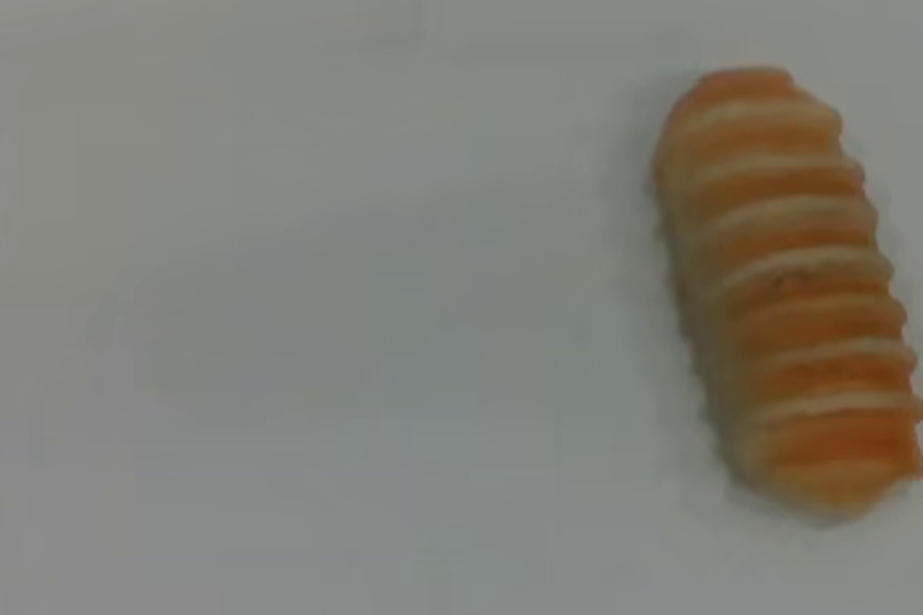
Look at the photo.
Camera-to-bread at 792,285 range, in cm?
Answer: 47.0 centimeters
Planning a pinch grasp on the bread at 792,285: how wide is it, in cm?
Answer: 6.8 centimeters
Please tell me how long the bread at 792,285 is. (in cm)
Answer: 14.8 centimeters
